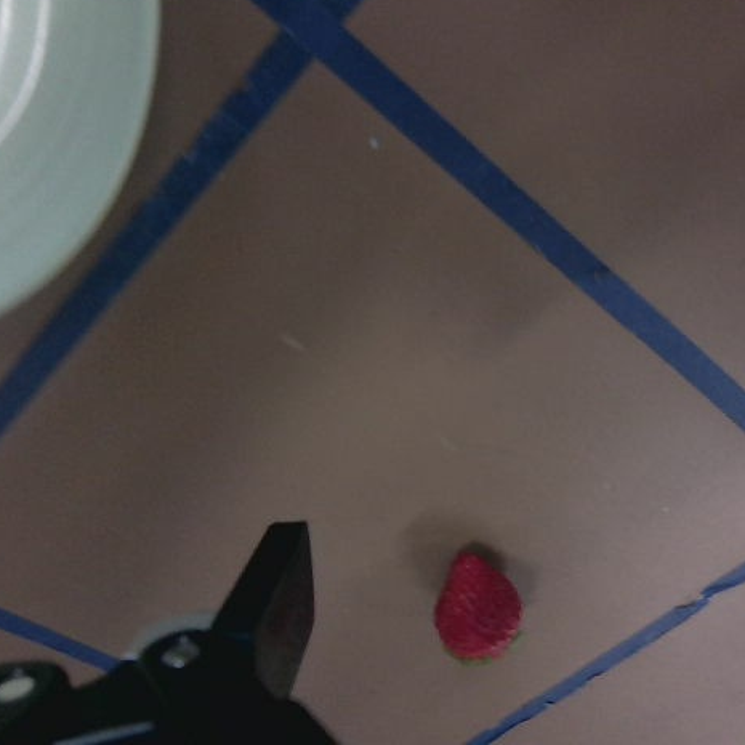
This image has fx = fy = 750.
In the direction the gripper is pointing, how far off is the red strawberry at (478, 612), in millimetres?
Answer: 85 millimetres.
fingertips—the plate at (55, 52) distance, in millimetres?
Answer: 149 millimetres.
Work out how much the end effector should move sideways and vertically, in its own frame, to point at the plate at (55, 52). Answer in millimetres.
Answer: 105 millimetres to the left; 103 millimetres up.
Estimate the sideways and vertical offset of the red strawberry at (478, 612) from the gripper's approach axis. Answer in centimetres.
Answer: 1.4 centimetres to the left; 6.7 centimetres down.
